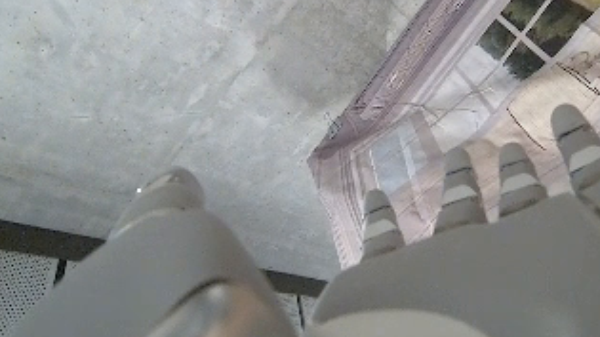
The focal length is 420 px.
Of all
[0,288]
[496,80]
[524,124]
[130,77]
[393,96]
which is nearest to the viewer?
[524,124]

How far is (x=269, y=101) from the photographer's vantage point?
3.808 feet

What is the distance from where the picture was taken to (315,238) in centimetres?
159.4

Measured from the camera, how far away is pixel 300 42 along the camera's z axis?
105.6 centimetres

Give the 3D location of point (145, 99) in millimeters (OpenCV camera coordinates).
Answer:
(-352, -157, 1102)

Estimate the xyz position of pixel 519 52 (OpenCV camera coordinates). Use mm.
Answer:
(391, -191, 682)

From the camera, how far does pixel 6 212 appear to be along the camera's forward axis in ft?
4.113

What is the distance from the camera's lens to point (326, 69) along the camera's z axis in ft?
3.685

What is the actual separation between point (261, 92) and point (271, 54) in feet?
0.358

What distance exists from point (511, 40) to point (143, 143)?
91.8 centimetres

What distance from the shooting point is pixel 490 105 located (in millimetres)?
686

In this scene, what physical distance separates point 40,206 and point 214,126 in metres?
0.467

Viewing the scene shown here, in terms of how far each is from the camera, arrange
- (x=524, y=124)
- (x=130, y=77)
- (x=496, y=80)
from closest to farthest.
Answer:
1. (x=524, y=124)
2. (x=496, y=80)
3. (x=130, y=77)

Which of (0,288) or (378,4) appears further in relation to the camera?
(0,288)

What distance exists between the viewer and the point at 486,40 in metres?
0.753

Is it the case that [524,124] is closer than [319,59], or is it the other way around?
[524,124]

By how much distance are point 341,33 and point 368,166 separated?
14.67 inches

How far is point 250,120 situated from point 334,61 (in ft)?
0.889

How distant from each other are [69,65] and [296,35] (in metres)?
0.480

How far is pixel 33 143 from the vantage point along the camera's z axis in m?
1.133

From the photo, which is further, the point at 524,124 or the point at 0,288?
the point at 0,288

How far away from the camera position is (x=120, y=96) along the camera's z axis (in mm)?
1086

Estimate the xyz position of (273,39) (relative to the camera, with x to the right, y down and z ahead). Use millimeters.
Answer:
(-57, -291, 1039)
